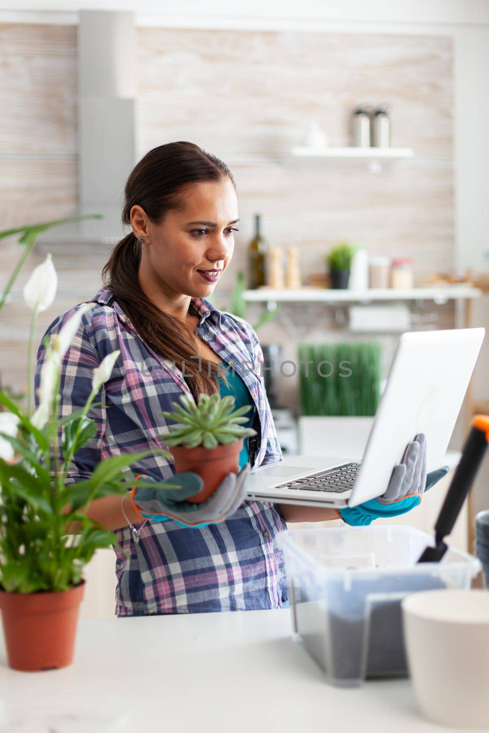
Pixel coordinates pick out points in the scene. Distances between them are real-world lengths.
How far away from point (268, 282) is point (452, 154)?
108 centimetres

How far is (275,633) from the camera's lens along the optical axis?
0.94 meters

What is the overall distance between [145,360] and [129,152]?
198 centimetres

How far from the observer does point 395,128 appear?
11.0 ft

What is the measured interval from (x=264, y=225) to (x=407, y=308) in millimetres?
783

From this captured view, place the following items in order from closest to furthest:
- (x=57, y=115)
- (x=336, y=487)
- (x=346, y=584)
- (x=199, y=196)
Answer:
(x=346, y=584) → (x=336, y=487) → (x=199, y=196) → (x=57, y=115)

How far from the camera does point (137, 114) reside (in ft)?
10.5

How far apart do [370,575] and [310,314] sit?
2.70m

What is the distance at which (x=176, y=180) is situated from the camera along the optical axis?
138cm

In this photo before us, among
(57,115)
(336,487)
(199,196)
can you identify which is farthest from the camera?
(57,115)

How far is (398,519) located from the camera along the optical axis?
274 cm

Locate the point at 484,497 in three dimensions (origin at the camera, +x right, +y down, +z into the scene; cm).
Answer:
(108, 59, 328)

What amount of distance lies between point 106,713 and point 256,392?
2.59 ft

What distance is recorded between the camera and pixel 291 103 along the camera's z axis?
129 inches

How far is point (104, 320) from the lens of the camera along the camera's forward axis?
128 centimetres

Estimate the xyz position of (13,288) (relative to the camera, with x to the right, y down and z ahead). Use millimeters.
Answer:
(-1007, -341, 3166)

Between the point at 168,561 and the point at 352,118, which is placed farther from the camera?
the point at 352,118

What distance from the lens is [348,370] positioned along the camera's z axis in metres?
3.14

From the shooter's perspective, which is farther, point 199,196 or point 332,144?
point 332,144

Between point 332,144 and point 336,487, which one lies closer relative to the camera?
point 336,487

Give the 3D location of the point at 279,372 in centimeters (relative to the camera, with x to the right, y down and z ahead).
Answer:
(16, 3, 334)

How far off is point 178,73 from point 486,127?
1466 millimetres

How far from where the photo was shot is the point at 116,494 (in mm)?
837
